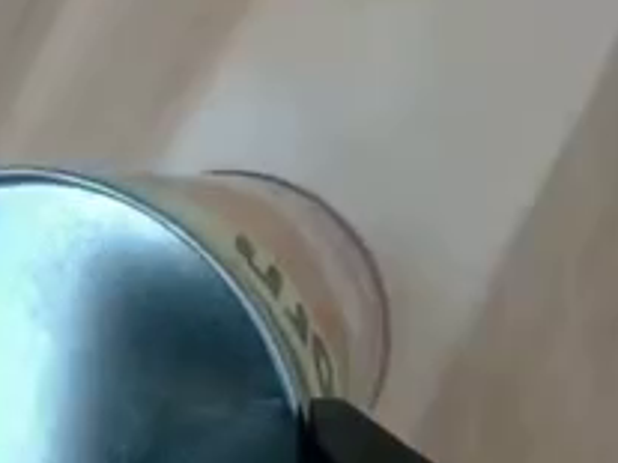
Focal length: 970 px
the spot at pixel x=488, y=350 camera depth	24.4cm.
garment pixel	Can't see any garment.
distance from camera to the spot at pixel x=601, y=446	23.8cm.
